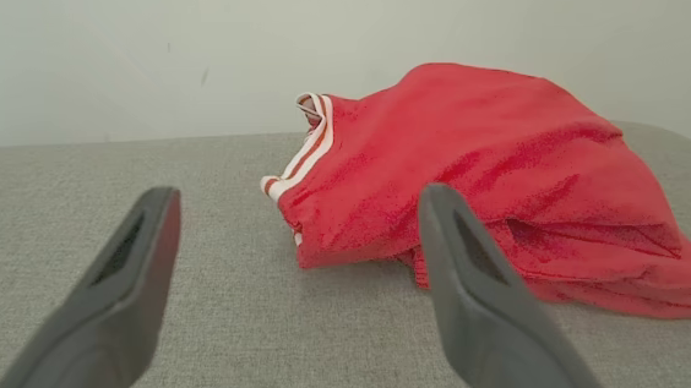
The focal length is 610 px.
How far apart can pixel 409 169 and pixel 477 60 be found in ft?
1.18

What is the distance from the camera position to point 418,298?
302mm

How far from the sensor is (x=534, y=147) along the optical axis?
30.5cm

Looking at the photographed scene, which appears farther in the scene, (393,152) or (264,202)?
(264,202)

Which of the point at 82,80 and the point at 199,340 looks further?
the point at 82,80

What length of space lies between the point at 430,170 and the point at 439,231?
7.59 inches

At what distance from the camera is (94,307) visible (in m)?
0.08

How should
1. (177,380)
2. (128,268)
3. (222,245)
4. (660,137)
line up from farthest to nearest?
1. (660,137)
2. (222,245)
3. (177,380)
4. (128,268)

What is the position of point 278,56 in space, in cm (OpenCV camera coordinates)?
(-6.8, -13.8, 59.8)

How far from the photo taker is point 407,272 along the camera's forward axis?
1.038ft

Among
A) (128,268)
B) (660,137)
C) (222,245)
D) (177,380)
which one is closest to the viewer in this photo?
(128,268)

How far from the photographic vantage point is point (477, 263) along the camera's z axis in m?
0.09

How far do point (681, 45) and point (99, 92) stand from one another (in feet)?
1.97

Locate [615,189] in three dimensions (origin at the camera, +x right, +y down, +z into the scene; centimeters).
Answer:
(13.0, -0.3, 29.8)

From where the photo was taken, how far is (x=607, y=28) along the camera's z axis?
0.60 m

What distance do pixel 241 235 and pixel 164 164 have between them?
113 millimetres

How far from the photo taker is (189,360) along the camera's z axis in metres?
0.27

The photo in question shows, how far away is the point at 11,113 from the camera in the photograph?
2.005 ft

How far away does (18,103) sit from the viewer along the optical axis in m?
0.61

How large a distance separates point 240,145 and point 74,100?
270mm

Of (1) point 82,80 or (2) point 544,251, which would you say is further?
(1) point 82,80

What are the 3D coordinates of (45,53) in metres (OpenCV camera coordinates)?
(-0.303, -0.141, 0.582)

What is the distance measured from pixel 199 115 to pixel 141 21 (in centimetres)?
11.2
